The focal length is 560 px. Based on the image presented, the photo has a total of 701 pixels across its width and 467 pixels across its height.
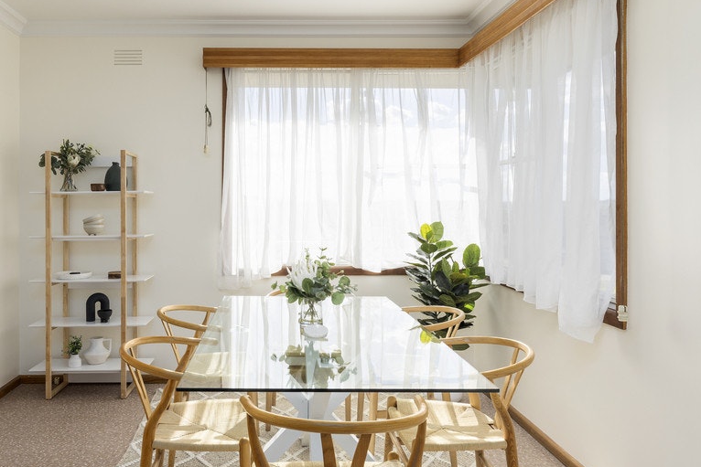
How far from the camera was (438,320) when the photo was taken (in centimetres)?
423

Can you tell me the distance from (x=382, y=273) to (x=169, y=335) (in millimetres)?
2078

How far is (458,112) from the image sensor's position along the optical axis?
4.64m

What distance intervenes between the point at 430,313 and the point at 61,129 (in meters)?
3.18

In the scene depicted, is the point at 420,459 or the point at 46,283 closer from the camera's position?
the point at 420,459

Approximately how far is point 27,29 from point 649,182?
440cm

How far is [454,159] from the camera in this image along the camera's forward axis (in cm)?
463

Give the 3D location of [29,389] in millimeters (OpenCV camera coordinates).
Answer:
(-2509, 1230, 4194)

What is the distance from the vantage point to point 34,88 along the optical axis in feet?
13.8

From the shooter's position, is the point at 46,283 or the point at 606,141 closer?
the point at 606,141

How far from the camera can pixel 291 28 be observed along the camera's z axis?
442 centimetres

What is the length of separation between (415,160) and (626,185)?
1.99 meters

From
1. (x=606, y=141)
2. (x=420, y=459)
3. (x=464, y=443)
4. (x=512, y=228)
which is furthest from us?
(x=512, y=228)

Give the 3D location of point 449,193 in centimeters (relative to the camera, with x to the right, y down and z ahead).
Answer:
(76, -33, 462)

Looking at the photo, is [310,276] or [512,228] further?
[512,228]

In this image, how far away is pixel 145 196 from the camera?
4.42 meters

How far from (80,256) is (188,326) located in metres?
1.88

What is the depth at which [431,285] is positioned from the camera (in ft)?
13.6

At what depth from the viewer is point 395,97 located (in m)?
4.57

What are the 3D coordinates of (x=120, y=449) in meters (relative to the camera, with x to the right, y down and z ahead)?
(-1.35, 1.27, 3.24)

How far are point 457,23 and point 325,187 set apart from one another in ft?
5.54

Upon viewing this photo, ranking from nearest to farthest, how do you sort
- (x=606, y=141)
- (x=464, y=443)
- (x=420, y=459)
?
(x=420, y=459) → (x=464, y=443) → (x=606, y=141)

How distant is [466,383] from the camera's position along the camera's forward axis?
2.02 metres
